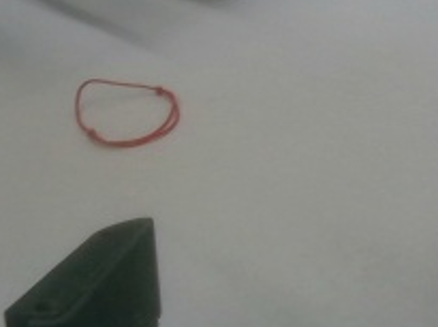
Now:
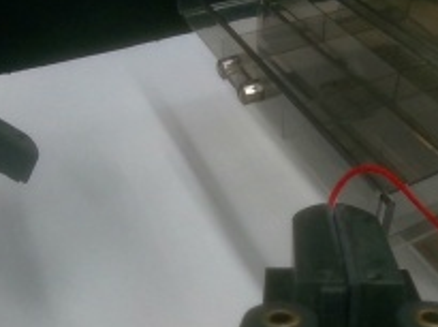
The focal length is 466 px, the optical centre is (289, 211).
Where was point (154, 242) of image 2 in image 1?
[2, 27]
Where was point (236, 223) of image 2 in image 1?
[64, 6]
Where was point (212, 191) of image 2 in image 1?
out of view
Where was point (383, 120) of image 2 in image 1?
out of view
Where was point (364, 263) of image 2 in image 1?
on the gripper
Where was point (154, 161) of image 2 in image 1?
out of view
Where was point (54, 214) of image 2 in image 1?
out of view
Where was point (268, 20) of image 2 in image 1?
out of view
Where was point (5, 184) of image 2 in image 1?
out of view
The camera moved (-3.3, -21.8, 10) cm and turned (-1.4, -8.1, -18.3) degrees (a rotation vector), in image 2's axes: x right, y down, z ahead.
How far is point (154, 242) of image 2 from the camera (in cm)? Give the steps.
In image 1: (2, 27)
Lens distortion: small
Without the rotation = (2, 27) rotated by (1.4, 8.1, 18.3) degrees = (150, -41)
Shift in y = -41 − 242 = -283 px
Pixels from centre = -41 − 211 = -252 px
Depth = (focal length × move down − pixels from centre × move ahead) / shift = (466 × (-21.8) − (-252) × 10) / (-283) = (-10158.8 − (-2520)) / (-283) = -7638.8 / (-283) = 27.0 cm
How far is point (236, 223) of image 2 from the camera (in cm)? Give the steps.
In image 1: (64, 6)
Lens distortion: small
Without the rotation = (64, 6) rotated by (1.4, 8.1, 18.3) degrees = (210, -46)
Shift in y = -46 − 223 = -269 px
Pixels from centre = -46 − 211 = -257 px
Depth = (focal length × move down − pixels from centre × move ahead) / shift = (466 × (-21.8) − (-257) × 10) / (-269) = (-10158.8 − (-2570)) / (-269) = -7588.8 / (-269) = 28.2 cm
